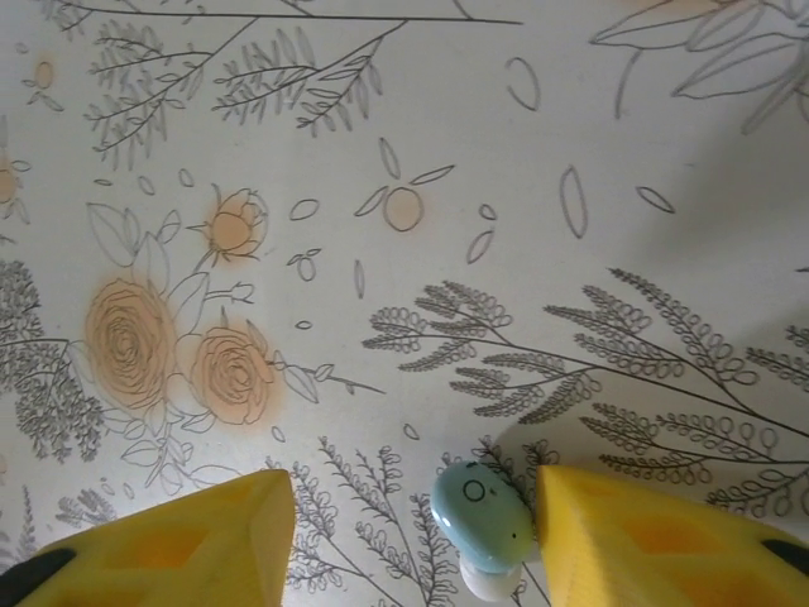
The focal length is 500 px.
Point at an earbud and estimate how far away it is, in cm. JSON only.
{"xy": [478, 511], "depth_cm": 9.4}
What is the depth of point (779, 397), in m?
0.081
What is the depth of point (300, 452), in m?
0.124
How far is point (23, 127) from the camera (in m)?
0.160
